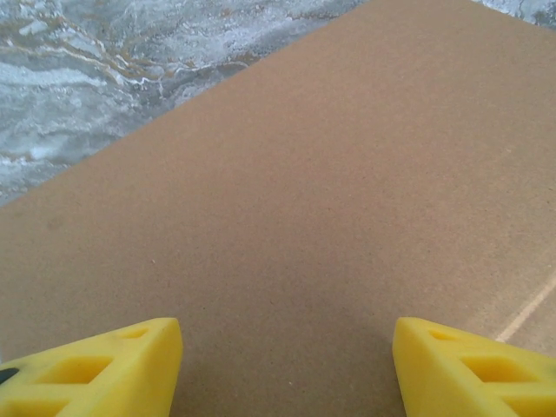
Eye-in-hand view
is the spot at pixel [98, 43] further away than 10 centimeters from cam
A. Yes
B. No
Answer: A. Yes
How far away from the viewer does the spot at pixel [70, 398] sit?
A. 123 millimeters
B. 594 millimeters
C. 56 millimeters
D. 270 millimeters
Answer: C. 56 millimeters
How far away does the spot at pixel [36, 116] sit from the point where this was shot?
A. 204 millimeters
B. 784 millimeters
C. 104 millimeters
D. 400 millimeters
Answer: A. 204 millimeters
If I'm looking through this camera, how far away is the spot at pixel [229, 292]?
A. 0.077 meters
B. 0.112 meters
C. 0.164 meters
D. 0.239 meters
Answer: B. 0.112 meters
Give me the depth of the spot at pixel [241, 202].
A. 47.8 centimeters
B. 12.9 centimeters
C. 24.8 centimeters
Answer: B. 12.9 centimeters
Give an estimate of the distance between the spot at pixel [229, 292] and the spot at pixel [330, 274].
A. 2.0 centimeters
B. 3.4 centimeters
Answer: B. 3.4 centimeters
